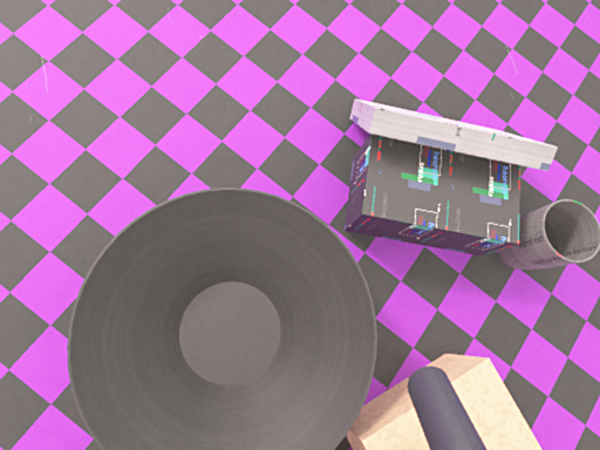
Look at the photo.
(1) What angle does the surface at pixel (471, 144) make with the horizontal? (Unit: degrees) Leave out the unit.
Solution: 34
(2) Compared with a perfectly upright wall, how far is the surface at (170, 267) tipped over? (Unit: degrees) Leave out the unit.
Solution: 46
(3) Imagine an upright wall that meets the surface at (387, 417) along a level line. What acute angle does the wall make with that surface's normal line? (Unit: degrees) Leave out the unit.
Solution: 89
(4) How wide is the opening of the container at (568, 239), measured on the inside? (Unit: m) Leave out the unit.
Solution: 0.043
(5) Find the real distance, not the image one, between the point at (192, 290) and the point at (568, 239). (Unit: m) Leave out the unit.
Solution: 0.282
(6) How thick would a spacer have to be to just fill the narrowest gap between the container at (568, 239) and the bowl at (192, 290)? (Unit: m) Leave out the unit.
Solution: 0.130
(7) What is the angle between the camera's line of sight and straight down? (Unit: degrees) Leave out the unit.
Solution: 16
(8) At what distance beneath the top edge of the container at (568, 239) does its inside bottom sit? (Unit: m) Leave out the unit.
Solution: 0.052
